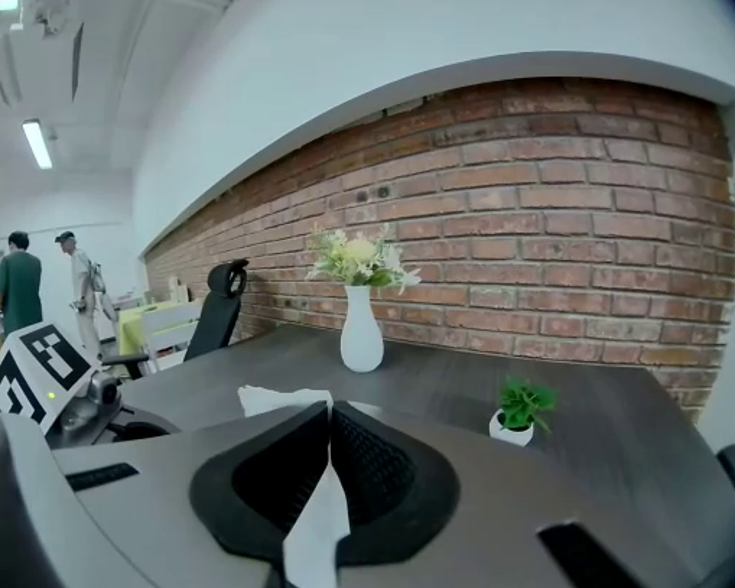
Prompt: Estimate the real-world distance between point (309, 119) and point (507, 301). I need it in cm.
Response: 71.5 cm

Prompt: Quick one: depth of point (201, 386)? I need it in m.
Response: 0.406 m

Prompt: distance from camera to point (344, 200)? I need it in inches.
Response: 25.9 in

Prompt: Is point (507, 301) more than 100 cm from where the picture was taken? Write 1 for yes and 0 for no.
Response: 0

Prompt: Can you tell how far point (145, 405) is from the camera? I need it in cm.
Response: 29.6 cm

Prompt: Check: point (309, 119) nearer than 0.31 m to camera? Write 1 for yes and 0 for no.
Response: 0

